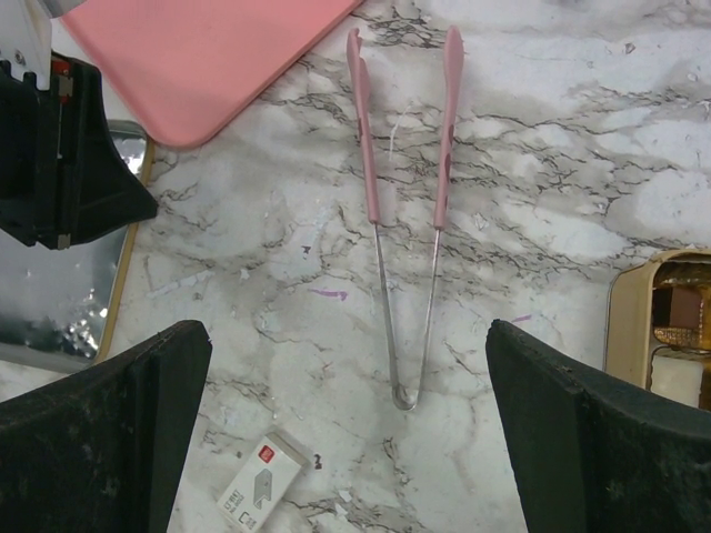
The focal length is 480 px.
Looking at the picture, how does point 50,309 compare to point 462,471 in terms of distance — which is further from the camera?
point 50,309

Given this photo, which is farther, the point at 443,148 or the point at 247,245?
the point at 247,245

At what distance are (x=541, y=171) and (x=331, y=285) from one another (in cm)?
15.2

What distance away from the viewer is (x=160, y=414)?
11.5cm

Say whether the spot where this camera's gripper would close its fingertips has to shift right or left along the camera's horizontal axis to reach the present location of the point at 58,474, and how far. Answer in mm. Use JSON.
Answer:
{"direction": "left", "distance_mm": 45}

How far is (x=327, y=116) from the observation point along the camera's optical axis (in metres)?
0.335

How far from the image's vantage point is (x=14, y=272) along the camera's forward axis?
0.365m

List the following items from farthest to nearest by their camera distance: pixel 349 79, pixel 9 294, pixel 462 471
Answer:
pixel 9 294 > pixel 349 79 > pixel 462 471

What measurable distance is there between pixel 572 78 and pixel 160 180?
0.958ft

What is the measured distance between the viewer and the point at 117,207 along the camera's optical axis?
1.011ft

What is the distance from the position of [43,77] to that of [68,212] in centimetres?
6.9

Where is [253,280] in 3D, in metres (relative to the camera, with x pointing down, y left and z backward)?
(0.010, 0.069, -0.329)

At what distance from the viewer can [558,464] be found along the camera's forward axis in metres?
0.093

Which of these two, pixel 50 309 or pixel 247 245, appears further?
pixel 50 309

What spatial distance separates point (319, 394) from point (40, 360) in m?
0.211

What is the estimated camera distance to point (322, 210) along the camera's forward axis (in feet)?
1.071

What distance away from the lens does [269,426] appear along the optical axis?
0.313 m

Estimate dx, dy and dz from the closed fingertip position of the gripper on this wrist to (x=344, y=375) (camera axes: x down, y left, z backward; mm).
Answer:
(50, 4, -159)

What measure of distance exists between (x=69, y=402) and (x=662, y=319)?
25.7 cm

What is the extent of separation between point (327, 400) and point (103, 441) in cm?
22.5

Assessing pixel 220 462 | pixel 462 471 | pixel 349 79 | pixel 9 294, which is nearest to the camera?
pixel 462 471

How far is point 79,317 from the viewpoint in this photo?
348 millimetres

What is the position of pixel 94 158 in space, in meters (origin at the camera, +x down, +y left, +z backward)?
(-0.061, 0.148, -0.274)

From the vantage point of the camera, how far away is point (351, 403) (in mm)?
304

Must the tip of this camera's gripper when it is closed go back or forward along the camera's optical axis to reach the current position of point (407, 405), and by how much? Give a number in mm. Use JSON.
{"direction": "forward", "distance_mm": 149}

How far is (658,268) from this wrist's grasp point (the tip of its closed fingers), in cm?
16.8

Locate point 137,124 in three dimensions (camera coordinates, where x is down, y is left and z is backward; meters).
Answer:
(-0.106, 0.163, -0.361)
